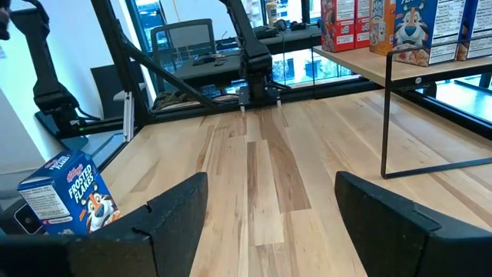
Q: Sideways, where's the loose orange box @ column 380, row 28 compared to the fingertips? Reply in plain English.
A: Centering the tool tip on the loose orange box @ column 380, row 28 calls for a sideways translation of 0.213 meters to the right.
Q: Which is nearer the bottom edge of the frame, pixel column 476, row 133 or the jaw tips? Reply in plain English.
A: The jaw tips are nearer the bottom of the frame than pixel column 476, row 133.
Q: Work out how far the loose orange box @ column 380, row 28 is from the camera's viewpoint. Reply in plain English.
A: Relative to the camera, the loose orange box @ column 380, row 28 sits at a depth of 0.428 meters.
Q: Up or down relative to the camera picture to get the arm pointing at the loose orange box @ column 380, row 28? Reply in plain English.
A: To aim directly at the loose orange box @ column 380, row 28, the end effector must shift, in its own camera frame, up.
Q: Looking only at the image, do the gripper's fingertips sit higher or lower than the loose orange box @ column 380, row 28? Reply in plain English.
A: In the image, the gripper's fingertips appear lower than the loose orange box @ column 380, row 28.
